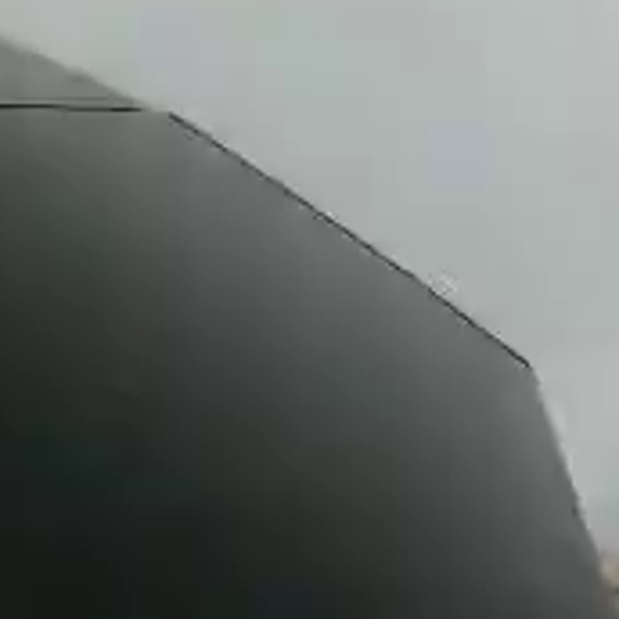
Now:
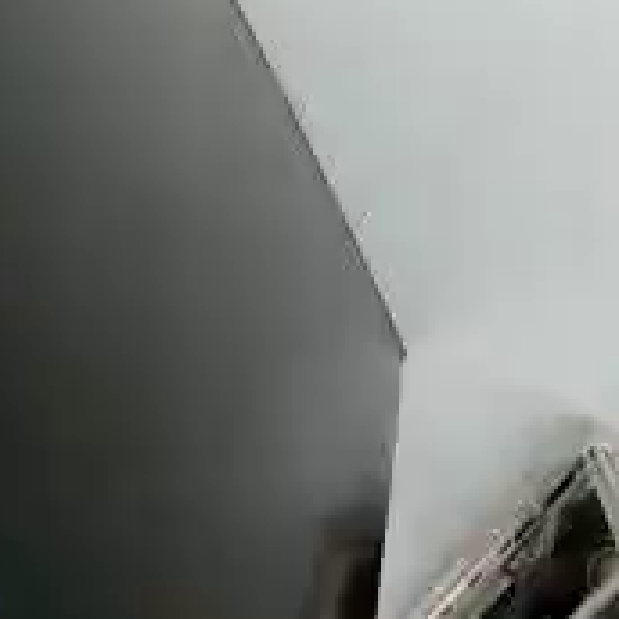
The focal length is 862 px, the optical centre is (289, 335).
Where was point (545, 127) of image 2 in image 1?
[512, 263]
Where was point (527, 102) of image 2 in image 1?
[492, 241]
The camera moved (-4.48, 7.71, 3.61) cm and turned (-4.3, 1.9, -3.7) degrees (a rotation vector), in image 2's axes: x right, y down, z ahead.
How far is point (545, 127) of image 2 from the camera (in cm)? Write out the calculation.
Match in image 1: (512, 263)
Lens distortion: small
Corrected for the turn = (512, 263) rotated by (4.3, -1.9, 3.7) degrees = (490, 212)
Parallax in y = 212 - 127 = 85 px
Pixels from centre = 212 - 335 = -123 px
Depth = (focal length * move down - pixels from centre * move ahead) / parallax = (862 * 7.71 - (-123) * 3.61) / 85 = (6646.02 - (-444.03)) / 85 = 7090.05 / 85 = 83.4 cm
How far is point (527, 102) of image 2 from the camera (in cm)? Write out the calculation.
Match in image 1: (492, 241)
Lens distortion: small
Corrected for the turn = (492, 241) rotated by (4.3, -1.9, 3.7) degrees = (472, 188)
Parallax in y = 188 - 102 = 86 px
Pixels from centre = 188 - 335 = -147 px
Depth = (focal length * move down - pixels from centre * move ahead) / parallax = (862 * 7.71 - (-147) * 3.61) / 86 = (6646.02 - (-530.67)) / 86 = 7176.69 / 86 = 83.4 cm
